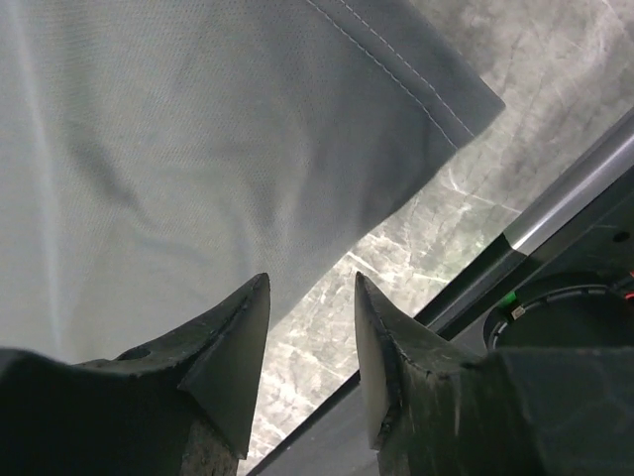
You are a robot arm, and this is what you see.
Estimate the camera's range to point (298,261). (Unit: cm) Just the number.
18.3
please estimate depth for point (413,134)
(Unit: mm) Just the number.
142
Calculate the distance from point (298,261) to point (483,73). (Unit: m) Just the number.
0.107
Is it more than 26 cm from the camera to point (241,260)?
no
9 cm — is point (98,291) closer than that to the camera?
no
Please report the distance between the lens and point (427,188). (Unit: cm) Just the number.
15.7
